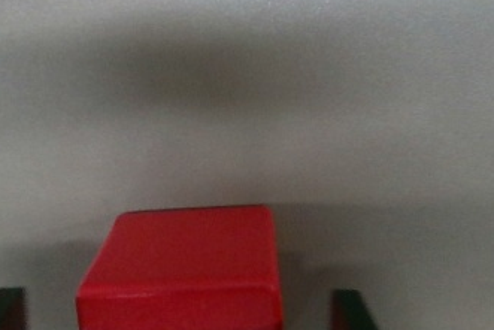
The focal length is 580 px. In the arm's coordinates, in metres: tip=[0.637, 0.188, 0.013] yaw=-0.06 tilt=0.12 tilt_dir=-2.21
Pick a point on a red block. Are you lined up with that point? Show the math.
Red block: at (178, 294)
Going straight down, the gripper lands at: (178, 307)
Error right in the picture ≈ 0.004 m
Error up in the picture ≈ 0.017 m
Picture right, in the arm's axes = (cos(yaw), sin(yaw)) = (cos(-0.06), sin(-0.06)) = (0.998, -0.060)
Picture up, in the arm's axes = (-sin(yaw), cos(yaw)) = (0.060, 0.998)
Move = error right × picture right + error up × picture up = 0.004 × (0.998, -0.060) + 0.017 × (0.060, 0.998) = (0.005, 0.017) m
New position = tip + move = (0.637, 0.188) + (0.005, 0.017) = (0.642, 0.205) m
Distance to move = √(0.005² + 0.017²) = 0.018 m
Lined up (within 0.02 m)? 0.018 < 0.02, so yes
